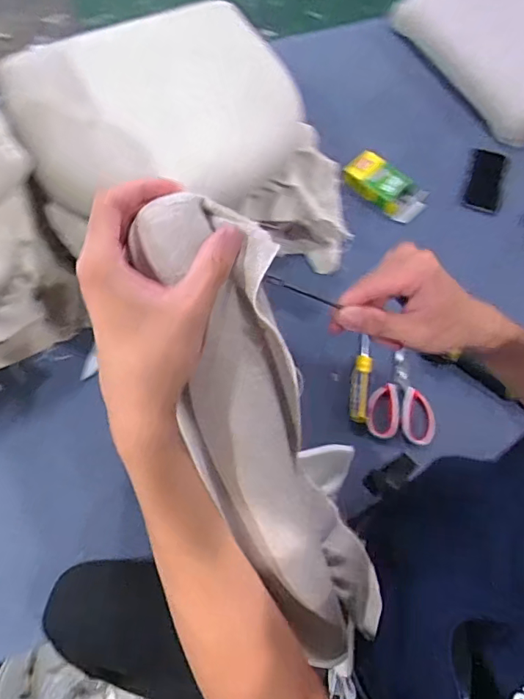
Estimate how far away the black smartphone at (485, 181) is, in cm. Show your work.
Edges: (492, 151), (478, 211)
True size across the line of sight ≈ 12.2 cm
Size in pixels = √((492 − 478)² + (211 − 151)²) = 62 px
Focal length ≈ 490 px
Depth = focal length × true size ÷ size in pixels = 490 × 12.2 ÷ 62 = 96.4 cm
